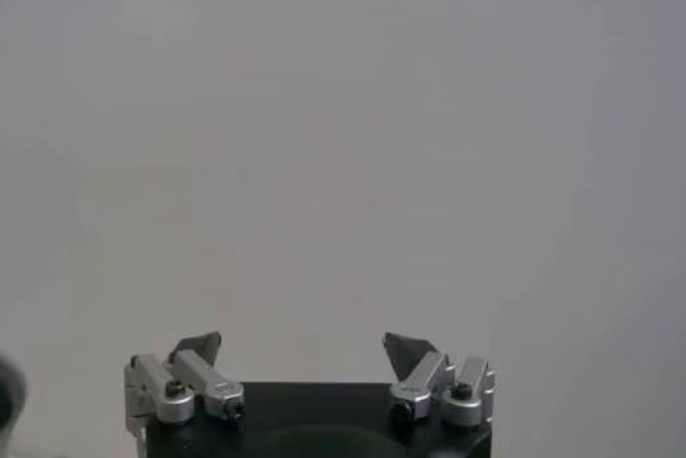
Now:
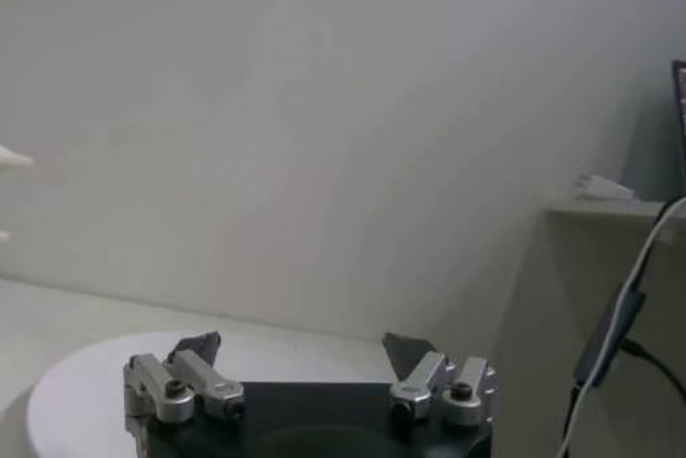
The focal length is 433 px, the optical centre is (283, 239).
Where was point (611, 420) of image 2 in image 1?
out of view
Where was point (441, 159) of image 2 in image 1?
out of view
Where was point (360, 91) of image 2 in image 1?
[572, 289]
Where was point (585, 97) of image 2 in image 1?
out of view
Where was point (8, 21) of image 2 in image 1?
[128, 208]
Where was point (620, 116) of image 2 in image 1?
out of view
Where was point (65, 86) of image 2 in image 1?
[175, 277]
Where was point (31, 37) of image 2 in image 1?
[147, 223]
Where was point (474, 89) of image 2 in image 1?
out of view
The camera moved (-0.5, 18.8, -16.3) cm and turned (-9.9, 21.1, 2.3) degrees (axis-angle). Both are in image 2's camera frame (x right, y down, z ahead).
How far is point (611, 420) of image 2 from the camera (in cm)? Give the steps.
Match in image 1: out of view, so can't triangulate
Depth by eye ≈ 85.8 cm
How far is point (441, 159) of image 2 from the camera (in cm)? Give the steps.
Match in image 1: out of view, so can't triangulate
Depth by eye ≈ 70.1 cm
